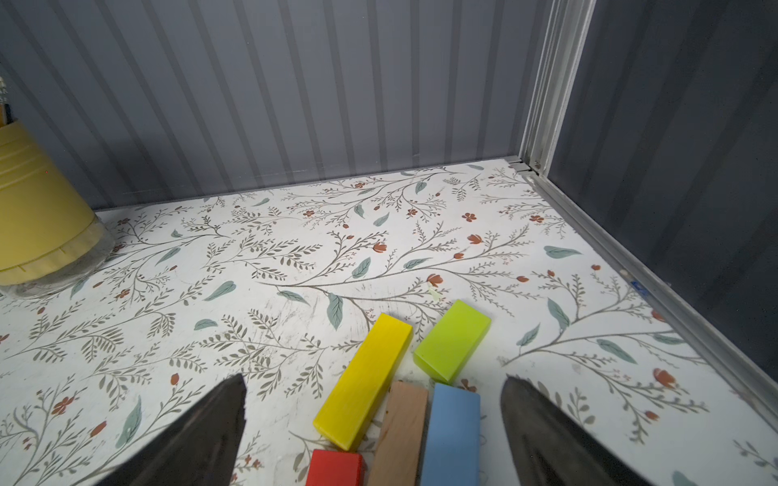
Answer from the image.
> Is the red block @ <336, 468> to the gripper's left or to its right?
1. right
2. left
2
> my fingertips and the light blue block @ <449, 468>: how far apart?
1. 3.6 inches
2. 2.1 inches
1
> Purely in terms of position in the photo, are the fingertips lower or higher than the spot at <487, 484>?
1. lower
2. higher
2
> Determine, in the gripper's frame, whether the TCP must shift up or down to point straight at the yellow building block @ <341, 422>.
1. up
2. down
2
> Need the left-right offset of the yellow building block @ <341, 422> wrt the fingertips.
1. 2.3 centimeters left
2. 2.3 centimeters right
1
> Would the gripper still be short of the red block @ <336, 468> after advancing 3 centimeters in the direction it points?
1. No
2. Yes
1
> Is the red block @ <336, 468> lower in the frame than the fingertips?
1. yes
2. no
1
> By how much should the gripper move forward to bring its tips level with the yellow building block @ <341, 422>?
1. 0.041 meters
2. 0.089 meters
1
